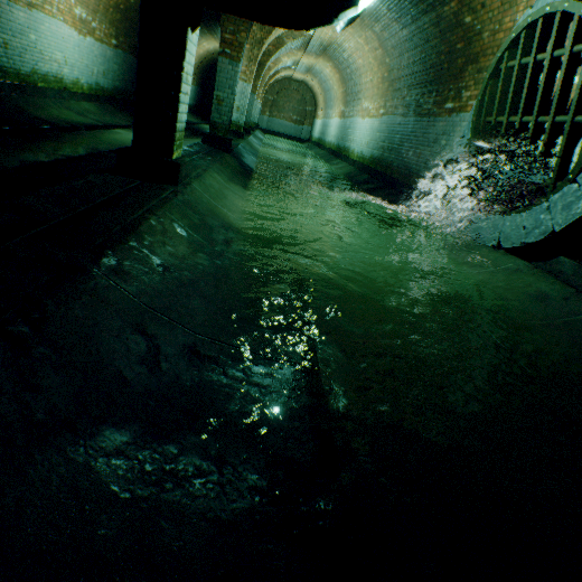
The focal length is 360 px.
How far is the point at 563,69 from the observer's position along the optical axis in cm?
405

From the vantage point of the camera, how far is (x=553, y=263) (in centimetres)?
427

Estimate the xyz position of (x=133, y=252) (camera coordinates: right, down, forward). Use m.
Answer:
(-0.93, -0.23, 2.08)

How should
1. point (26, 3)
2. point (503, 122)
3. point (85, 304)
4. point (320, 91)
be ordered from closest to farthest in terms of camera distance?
1. point (85, 304)
2. point (503, 122)
3. point (26, 3)
4. point (320, 91)

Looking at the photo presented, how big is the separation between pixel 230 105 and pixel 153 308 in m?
7.37

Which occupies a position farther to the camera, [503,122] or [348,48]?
[348,48]

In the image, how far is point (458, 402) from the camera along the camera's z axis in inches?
91.9

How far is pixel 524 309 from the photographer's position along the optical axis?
12.3 feet

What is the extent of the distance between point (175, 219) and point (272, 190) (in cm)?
410

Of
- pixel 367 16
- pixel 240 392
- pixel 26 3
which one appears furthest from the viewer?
pixel 367 16

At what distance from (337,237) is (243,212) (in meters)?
1.53

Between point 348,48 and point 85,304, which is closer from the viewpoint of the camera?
point 85,304

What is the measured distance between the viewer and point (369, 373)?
7.79 feet

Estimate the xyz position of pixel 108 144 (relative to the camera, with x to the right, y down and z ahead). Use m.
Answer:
(-4.05, -3.23, 7.64)

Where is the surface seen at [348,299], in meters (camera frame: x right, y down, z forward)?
(0.53, 0.07, 3.36)

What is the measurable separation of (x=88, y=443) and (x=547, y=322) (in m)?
3.88

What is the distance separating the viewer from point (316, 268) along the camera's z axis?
390 cm

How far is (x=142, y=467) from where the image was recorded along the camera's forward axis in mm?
1181

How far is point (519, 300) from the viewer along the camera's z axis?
3900 millimetres

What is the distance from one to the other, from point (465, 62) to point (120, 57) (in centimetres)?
1212

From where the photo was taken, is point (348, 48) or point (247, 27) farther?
point (348, 48)

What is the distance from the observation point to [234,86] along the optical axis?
7.66 meters

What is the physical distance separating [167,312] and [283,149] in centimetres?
2066
